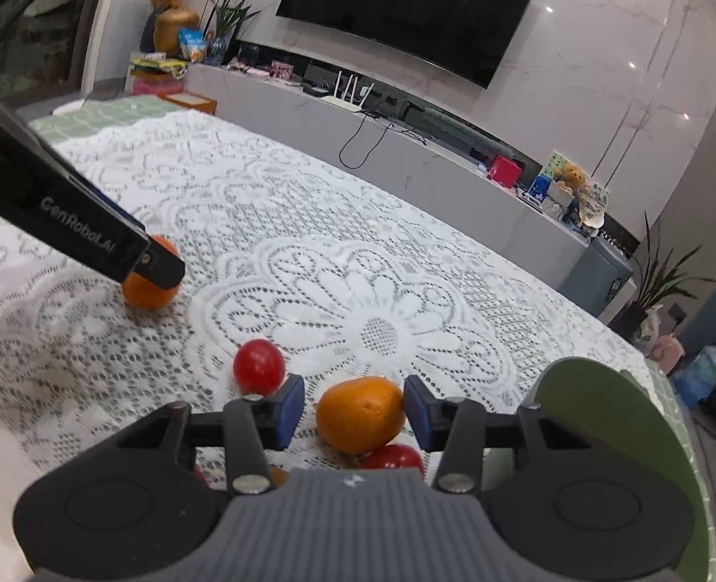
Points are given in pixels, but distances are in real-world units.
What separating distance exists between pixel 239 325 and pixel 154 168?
0.791ft

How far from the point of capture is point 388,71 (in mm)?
1560

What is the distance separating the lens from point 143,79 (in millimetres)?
1514

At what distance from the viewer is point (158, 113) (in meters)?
0.459

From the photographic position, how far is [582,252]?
1.432m

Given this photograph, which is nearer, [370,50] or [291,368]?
[291,368]

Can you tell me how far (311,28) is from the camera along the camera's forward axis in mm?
1530

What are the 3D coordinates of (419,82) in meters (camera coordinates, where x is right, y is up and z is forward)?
(0.314, 1.070, 1.545)

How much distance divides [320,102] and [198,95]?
0.805 metres

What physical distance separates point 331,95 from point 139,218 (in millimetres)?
1712

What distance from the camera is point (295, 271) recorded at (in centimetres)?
27.3

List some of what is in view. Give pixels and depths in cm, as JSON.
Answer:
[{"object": "green bin", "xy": [612, 420], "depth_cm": 18.4}]

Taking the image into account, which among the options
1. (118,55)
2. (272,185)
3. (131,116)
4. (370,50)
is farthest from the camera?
(118,55)

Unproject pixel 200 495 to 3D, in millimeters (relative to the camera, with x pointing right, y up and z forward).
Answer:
(-27, -35, 48)

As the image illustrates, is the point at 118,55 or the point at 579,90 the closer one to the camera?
the point at 579,90

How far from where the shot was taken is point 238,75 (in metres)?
1.556

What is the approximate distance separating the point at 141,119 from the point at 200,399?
484 millimetres

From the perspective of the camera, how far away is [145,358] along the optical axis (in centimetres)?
16.5
